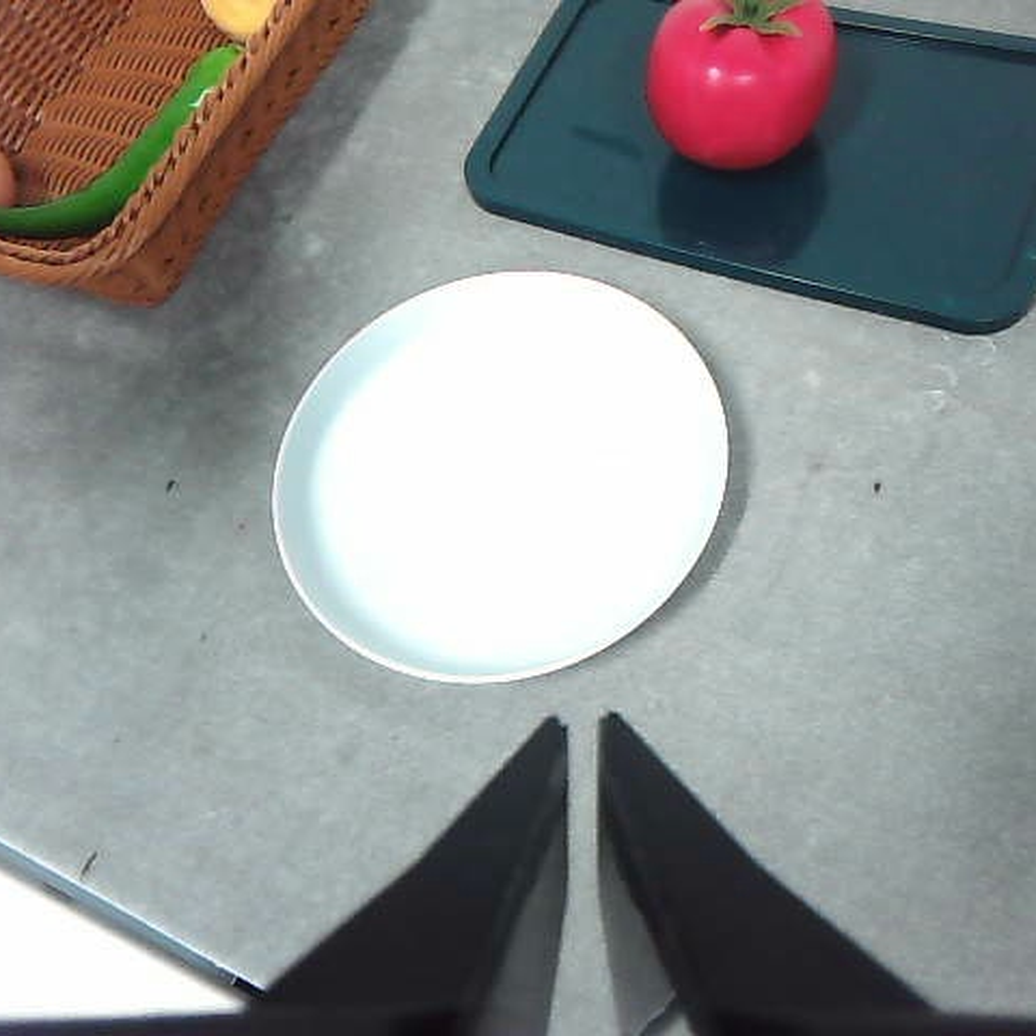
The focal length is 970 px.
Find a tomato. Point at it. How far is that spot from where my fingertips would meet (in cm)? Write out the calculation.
Where the fingertips would meet: at (586, 748), depth ≈ 12.3 cm
Tomato: at (741, 78), depth ≈ 39.3 cm
Ahead = object depth - fingertip depth = 39.3 - 12.3 = 27.0 cm
Right of the fingertips ≈ 6.5 cm
Down from the fingertips ≈ -20.5 cm
Distance = sqrt(ahead^2 + right^2 + down^2) = sqrt(27.0^2 + 6.5^2 + (-20.5)^2) = 34.5 cm
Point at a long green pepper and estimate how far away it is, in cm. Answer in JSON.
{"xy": [111, 182], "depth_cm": 46.8}
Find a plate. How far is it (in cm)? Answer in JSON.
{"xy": [501, 475], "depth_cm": 40.4}
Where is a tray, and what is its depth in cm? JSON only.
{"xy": [952, 195], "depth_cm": 42.7}
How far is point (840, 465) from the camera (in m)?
0.386
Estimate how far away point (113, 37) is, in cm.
56.9
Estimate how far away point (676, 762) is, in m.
0.347
